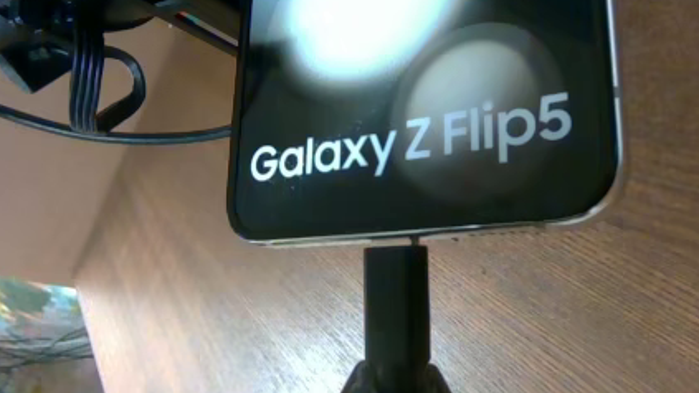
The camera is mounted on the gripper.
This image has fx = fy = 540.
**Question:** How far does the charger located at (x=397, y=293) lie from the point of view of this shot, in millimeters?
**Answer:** It's 88 mm away.

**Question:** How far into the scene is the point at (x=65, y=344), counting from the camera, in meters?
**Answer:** About 2.234 m.

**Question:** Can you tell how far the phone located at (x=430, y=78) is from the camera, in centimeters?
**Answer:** Depth: 8.5 cm.

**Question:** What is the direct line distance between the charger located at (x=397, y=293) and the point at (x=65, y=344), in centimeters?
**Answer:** They're about 248.3 cm apart.

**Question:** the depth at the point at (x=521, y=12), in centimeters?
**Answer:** Close to 7.7 cm.

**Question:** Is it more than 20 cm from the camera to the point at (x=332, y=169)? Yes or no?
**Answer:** No

